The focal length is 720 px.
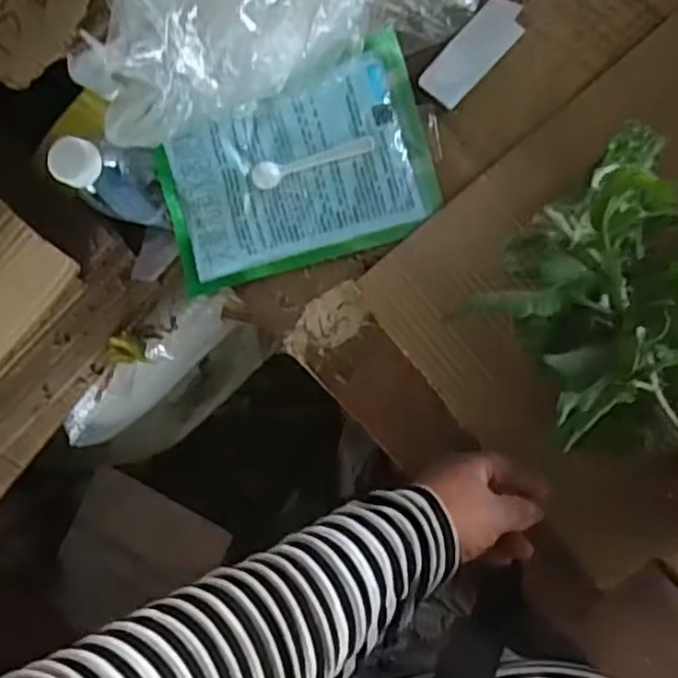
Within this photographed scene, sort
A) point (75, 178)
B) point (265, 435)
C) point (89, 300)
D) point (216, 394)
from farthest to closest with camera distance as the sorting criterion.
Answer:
point (265, 435) > point (216, 394) > point (89, 300) > point (75, 178)

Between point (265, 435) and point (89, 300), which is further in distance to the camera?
point (265, 435)

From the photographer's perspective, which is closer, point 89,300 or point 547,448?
point 547,448

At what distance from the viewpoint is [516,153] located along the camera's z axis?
51.8 centimetres

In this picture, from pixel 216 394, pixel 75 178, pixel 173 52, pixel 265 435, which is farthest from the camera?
pixel 265 435

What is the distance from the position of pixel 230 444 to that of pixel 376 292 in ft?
2.21

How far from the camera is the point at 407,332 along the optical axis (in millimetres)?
534

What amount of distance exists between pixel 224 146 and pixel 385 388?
8.53 inches

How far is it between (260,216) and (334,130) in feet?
0.28

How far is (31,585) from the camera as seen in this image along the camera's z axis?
1.27 m

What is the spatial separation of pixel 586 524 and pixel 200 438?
73.6 cm

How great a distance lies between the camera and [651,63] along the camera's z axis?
1.686 feet

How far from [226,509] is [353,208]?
74.8cm

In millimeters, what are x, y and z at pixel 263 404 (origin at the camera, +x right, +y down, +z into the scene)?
(-123, 106, 1162)

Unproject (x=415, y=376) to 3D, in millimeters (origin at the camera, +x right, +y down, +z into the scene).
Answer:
(57, 28, 533)

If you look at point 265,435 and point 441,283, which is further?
point 265,435

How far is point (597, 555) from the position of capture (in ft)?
1.68

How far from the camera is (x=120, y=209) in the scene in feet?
1.88

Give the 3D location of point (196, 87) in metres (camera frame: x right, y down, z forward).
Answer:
(-0.080, -0.142, 0.407)

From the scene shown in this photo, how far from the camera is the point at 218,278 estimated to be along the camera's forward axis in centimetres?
54.7

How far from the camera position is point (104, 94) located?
0.49 metres

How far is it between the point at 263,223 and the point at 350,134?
9.1 centimetres

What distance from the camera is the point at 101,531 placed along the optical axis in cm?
116.8
